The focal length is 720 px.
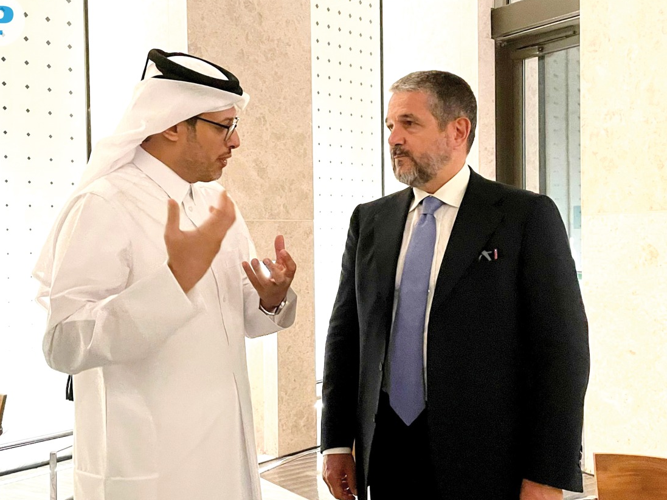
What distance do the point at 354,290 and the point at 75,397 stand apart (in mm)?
905

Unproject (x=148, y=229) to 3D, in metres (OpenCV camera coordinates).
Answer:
(-0.49, -0.05, 1.91)

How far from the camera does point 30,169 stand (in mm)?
4281

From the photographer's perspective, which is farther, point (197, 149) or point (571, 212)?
point (571, 212)

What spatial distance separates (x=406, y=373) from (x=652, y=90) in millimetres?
2435

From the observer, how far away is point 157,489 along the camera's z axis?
1.84 m

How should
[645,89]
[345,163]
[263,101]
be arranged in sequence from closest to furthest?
[645,89]
[263,101]
[345,163]

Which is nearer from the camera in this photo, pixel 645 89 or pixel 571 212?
pixel 645 89

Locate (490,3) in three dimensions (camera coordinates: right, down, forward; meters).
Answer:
(1.20, -1.88, 5.53)

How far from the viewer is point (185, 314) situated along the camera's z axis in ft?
5.63

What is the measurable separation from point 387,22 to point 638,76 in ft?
9.15

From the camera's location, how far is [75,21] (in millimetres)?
4420

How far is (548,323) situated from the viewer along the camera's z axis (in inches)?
78.3

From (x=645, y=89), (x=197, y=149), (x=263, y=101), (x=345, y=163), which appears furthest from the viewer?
(x=345, y=163)

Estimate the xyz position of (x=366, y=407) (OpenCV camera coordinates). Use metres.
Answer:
(0.10, 0.47, 2.14)

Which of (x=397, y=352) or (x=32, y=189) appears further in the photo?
(x=32, y=189)

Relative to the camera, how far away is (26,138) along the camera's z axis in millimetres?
4252

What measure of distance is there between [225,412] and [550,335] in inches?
35.6

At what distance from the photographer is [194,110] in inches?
77.0

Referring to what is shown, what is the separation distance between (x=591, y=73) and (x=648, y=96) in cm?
38

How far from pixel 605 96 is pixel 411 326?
2.43m

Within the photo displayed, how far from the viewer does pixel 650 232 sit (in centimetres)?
370

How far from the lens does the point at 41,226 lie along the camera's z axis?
14.3 ft
